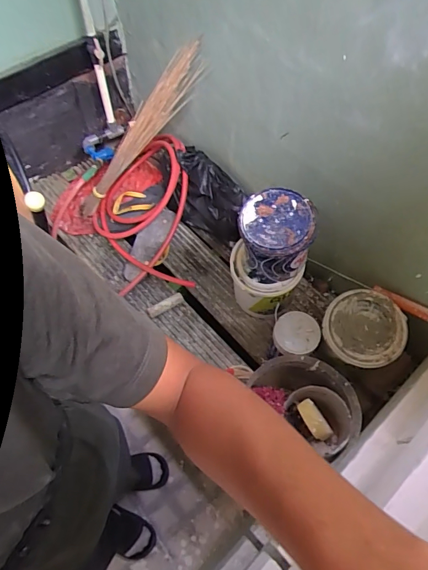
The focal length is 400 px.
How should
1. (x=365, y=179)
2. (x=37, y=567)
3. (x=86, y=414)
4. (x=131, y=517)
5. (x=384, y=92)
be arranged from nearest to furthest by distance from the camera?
(x=37, y=567) → (x=86, y=414) → (x=384, y=92) → (x=365, y=179) → (x=131, y=517)

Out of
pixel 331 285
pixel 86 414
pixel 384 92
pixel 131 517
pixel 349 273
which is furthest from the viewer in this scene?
pixel 131 517

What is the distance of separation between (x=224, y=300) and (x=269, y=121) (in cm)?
49.1

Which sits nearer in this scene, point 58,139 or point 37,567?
point 37,567

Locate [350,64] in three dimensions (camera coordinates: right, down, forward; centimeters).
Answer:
(23.2, -37.4, 68.2)

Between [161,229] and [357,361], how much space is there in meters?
0.64

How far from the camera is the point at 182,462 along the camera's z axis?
1.44 m

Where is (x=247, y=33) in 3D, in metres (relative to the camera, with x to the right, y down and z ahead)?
(0.068, -0.501, 0.800)

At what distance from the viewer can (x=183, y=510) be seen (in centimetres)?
137.4

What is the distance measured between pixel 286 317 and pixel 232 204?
1.169 feet

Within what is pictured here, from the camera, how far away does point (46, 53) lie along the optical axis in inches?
39.63

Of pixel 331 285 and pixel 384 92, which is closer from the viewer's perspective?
pixel 384 92

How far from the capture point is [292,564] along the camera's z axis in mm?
661

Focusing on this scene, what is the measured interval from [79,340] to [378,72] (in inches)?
25.37

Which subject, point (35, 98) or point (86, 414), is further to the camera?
point (35, 98)

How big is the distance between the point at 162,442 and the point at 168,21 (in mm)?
1317

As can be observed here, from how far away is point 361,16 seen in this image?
2.029 ft

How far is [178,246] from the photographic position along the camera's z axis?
3.972 ft

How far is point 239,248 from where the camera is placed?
3.195 ft

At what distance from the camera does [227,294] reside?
116.3cm

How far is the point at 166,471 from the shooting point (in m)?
1.40

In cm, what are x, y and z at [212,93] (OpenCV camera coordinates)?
(-0.5, -49.1, 102.8)

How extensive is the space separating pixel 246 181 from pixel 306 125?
278mm
